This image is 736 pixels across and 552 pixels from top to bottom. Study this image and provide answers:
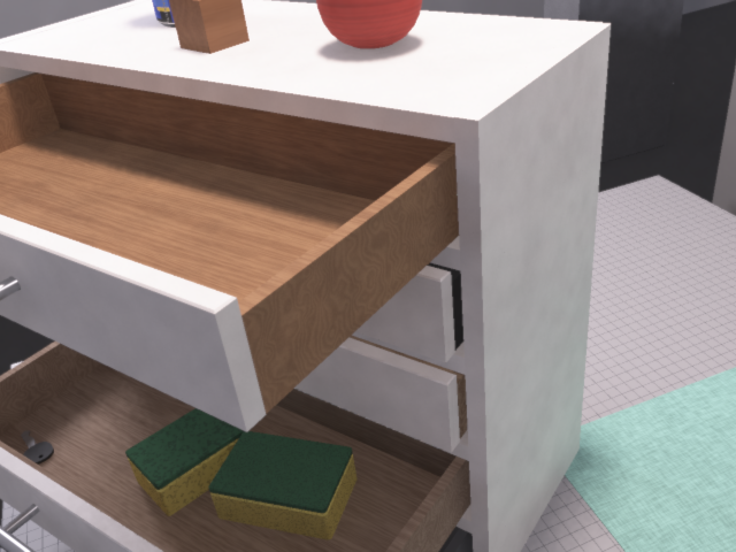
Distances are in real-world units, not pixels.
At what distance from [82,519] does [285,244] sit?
253 millimetres

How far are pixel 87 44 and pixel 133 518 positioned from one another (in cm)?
38.3

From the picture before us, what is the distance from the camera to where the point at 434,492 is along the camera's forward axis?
0.509 meters

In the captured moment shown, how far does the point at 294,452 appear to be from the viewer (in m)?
0.575

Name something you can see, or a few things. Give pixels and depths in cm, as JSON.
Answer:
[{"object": "sponge", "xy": [284, 484], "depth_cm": 54.9}, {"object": "key", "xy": [37, 450], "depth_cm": 66.2}]

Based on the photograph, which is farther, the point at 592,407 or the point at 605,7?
the point at 605,7

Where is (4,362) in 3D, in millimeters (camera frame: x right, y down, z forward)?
(-1068, 256, 2163)

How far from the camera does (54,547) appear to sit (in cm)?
69.6

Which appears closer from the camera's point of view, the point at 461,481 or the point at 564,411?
the point at 461,481

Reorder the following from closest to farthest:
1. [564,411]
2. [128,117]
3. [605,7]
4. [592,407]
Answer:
[128,117]
[564,411]
[592,407]
[605,7]

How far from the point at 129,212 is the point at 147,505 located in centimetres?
25.1

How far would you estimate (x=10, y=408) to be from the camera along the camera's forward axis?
27.19 inches

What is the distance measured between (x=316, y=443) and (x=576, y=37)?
362 mm

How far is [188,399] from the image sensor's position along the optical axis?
0.324m

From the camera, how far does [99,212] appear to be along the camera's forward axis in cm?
50.5

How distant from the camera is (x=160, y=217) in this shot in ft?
1.599

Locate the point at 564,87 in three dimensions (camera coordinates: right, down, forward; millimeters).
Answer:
(125, -120, 451)

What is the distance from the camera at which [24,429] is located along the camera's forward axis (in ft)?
2.271
